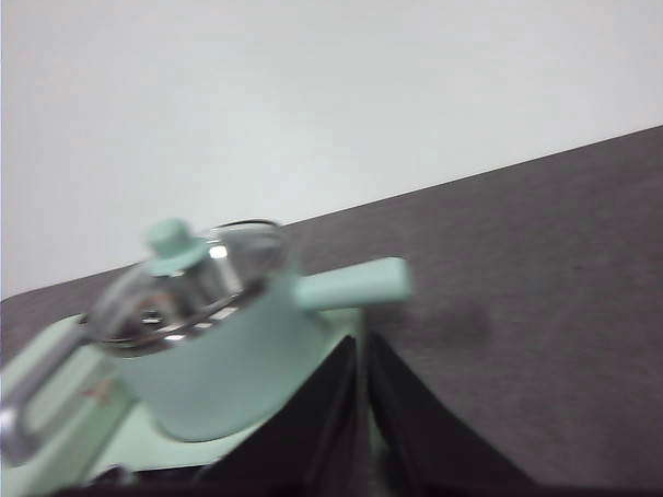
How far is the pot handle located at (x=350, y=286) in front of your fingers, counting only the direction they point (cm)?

20.4 centimeters

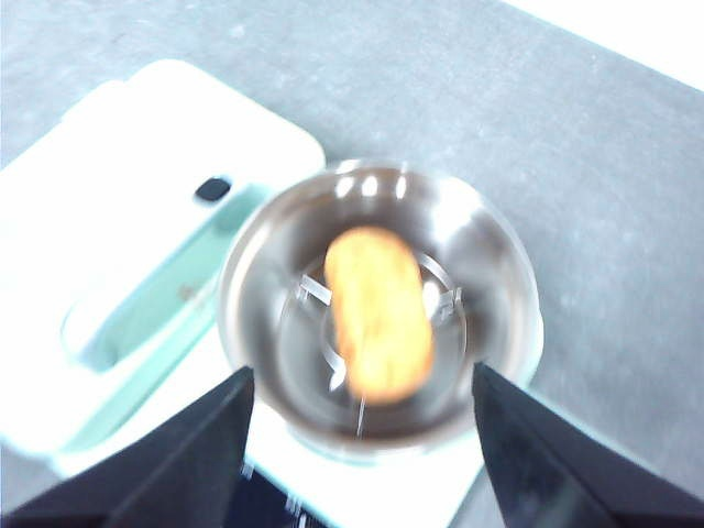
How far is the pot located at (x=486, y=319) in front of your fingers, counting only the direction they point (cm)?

13.6 centimeters

